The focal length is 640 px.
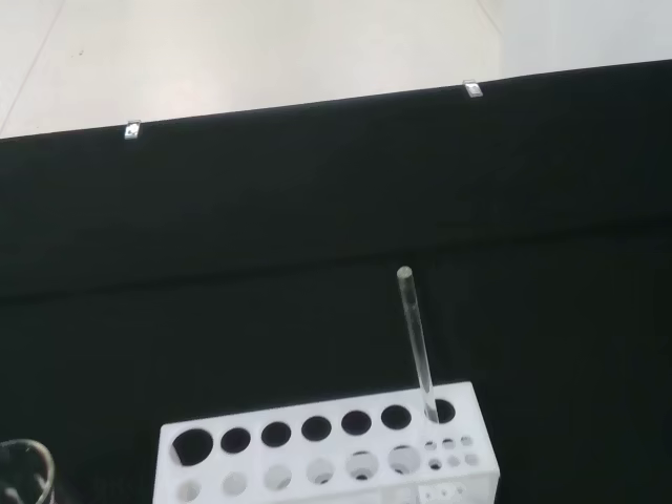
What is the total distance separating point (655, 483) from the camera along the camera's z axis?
1.624 feet

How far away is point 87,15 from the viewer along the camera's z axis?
311.5 cm

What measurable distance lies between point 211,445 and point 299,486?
7.2 cm

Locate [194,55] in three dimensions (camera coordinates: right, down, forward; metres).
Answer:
(-0.611, -0.839, 2.735)

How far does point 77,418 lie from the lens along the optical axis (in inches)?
22.70

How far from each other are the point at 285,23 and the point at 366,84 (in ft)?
2.217

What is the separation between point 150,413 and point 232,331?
11.0 centimetres

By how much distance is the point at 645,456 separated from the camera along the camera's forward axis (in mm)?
512

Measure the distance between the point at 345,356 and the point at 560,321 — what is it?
8.20 inches

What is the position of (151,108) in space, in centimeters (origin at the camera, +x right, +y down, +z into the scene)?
(-70.8, -54.6, 244.2)

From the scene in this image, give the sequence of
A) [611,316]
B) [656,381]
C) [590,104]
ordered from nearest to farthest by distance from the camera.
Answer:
[656,381]
[611,316]
[590,104]

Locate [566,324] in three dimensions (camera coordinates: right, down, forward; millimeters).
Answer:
(217, 69, 615)

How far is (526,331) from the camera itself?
0.613 metres

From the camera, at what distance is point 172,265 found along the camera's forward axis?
0.716 meters

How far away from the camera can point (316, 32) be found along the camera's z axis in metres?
2.803

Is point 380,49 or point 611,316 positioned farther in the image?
point 380,49

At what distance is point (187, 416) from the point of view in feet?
1.868

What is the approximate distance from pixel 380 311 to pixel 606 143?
1.331ft

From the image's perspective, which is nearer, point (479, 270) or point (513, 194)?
point (479, 270)

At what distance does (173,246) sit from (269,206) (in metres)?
0.123

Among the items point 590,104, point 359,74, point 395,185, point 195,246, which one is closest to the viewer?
point 195,246

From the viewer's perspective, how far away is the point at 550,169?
79.7cm

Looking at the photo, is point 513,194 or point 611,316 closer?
point 611,316
